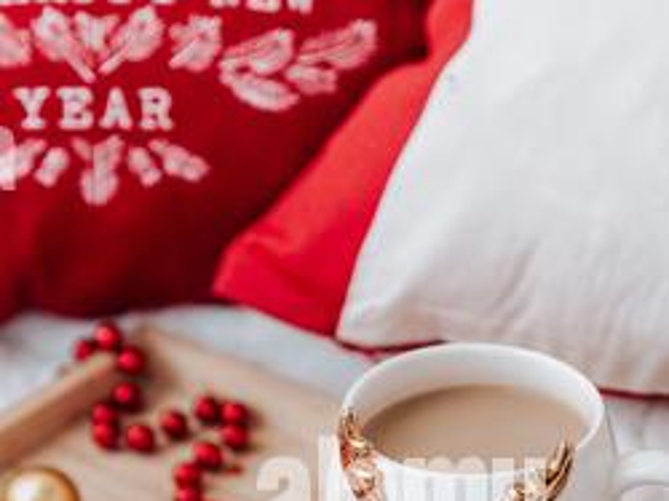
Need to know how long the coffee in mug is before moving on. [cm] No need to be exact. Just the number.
7

